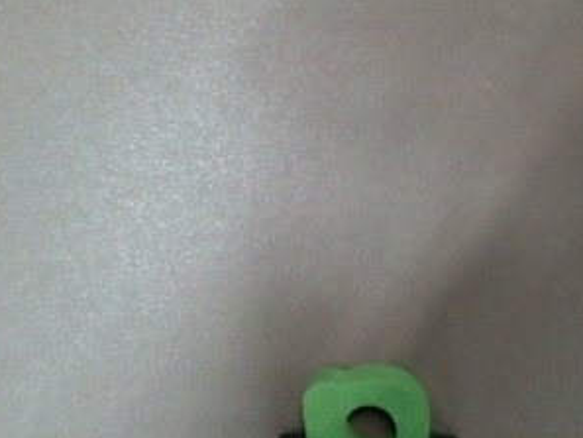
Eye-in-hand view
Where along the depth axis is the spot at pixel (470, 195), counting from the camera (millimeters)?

144 mm

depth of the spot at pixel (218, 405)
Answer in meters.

0.163 m

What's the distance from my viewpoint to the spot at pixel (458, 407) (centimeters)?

15.4 cm

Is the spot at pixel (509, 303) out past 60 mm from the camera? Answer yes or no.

yes

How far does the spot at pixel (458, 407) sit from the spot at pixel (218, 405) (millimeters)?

50 mm

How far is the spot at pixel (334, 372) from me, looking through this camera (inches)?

6.1 in

